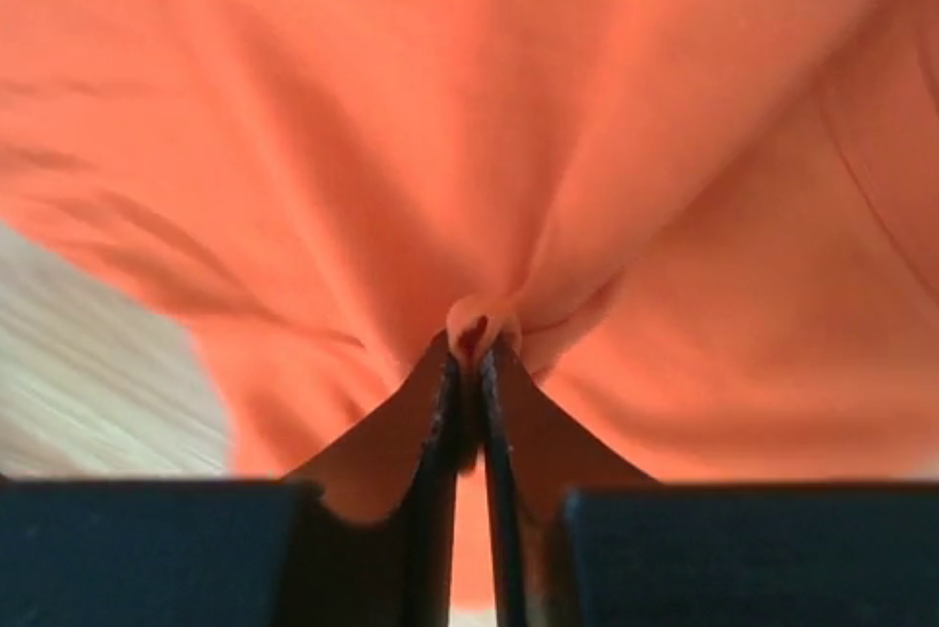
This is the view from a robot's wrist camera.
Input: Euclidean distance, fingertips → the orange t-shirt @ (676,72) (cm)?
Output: 6.8 centimetres
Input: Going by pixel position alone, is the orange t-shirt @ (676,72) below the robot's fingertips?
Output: no
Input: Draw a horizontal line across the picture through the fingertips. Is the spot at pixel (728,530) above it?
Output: no
